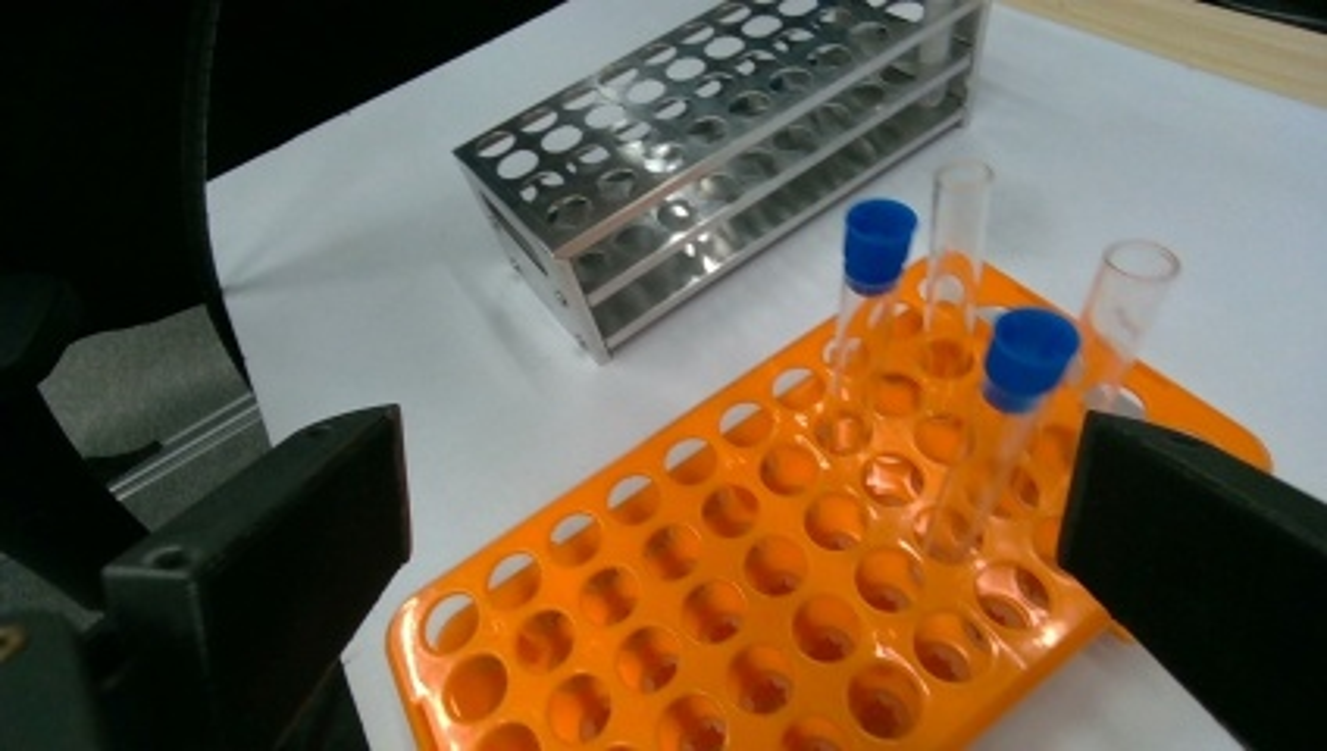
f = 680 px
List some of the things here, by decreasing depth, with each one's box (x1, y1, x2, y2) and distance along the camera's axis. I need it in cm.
clear open test tube: [917, 0, 955, 106], 32.8 cm
metal test tube rack: [454, 0, 989, 363], 27.8 cm
orange test tube rack: [388, 263, 1271, 751], 19.7 cm
clear open test tube: [920, 160, 995, 413], 19.0 cm
blue-capped test tube: [817, 200, 917, 457], 15.6 cm
clear open test tube: [1077, 241, 1180, 410], 15.2 cm
blue-capped test tube: [923, 307, 1080, 563], 13.3 cm

